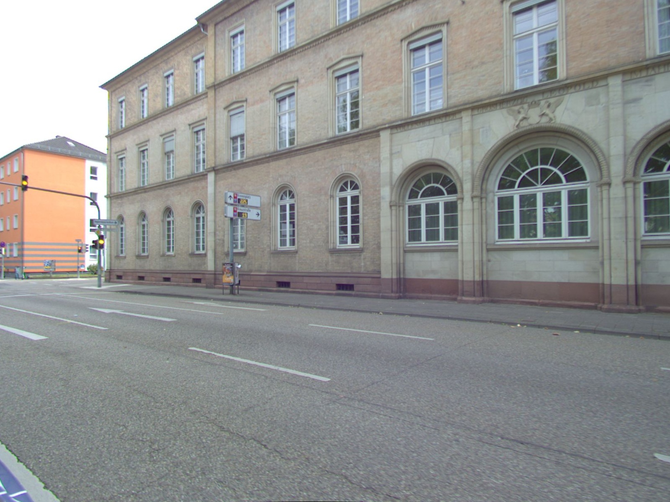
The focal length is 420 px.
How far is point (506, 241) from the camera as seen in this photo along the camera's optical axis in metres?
12.7

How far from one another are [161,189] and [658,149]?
22.7 metres

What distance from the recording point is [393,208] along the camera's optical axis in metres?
14.4

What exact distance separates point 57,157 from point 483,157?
4337 cm

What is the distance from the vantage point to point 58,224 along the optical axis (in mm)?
40709

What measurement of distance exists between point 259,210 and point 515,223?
10346 millimetres

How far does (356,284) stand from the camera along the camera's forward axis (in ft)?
50.0

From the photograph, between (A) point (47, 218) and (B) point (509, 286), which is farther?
(A) point (47, 218)

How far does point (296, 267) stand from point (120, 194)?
16754 millimetres

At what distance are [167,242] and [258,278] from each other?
9.18 meters

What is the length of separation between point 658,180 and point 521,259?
362 cm

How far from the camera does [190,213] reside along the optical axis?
73.8 ft

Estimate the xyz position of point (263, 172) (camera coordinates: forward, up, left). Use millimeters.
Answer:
(18528, 3390, 3222)

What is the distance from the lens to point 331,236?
53.0ft

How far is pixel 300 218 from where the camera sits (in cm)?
1711

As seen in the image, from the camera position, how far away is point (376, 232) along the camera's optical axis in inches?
584

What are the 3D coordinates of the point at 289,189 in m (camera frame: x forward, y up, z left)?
(17.80, 2.57, 1.96)

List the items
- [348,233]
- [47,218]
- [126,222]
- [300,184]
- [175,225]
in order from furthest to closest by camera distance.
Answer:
[47,218], [126,222], [175,225], [300,184], [348,233]

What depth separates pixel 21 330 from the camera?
343 inches

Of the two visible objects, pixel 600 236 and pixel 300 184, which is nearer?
pixel 600 236

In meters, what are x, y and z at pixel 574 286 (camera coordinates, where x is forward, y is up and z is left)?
(11.49, -0.92, -6.40)

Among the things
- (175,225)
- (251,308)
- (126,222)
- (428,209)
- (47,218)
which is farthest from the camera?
(47,218)

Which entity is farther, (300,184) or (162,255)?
(162,255)
